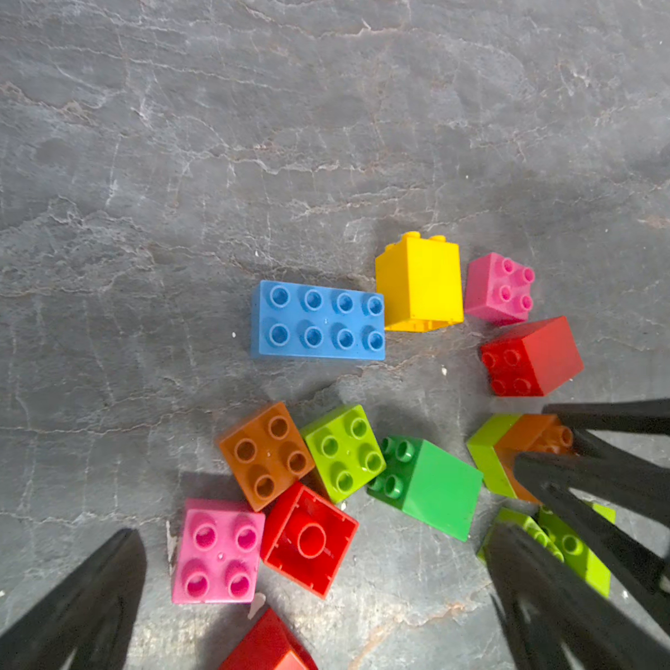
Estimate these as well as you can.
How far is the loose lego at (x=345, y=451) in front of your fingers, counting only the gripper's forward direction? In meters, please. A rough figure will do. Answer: ~0.07 m
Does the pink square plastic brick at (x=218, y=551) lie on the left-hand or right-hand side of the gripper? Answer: left
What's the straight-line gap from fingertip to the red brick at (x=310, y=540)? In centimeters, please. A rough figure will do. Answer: ~7 cm
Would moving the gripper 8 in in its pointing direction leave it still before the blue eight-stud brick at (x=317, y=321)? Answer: no
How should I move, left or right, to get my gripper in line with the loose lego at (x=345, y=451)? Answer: right
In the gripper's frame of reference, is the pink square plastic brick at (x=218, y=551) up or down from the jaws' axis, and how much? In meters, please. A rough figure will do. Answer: down by 0.05 m
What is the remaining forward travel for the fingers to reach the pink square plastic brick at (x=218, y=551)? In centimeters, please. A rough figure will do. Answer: ~3 cm
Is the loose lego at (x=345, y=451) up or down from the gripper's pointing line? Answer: down
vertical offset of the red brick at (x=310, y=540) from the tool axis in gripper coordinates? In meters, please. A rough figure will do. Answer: down by 0.06 m
